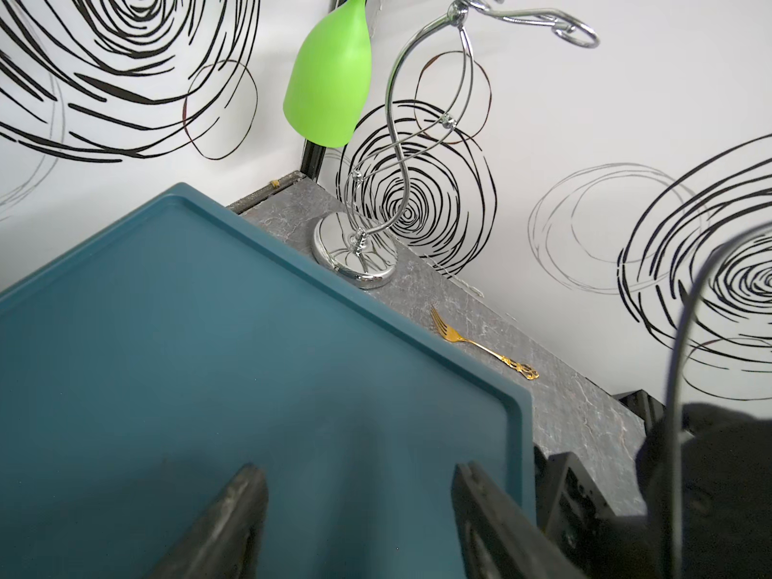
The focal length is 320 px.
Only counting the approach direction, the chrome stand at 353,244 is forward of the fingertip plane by 43 centimetres.
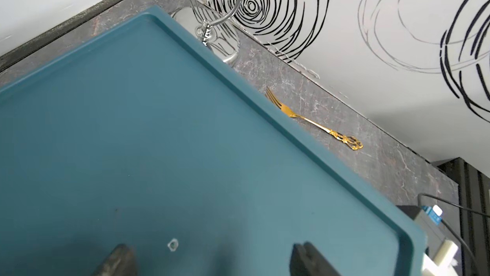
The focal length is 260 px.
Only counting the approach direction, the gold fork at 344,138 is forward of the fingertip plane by 33 centimetres.
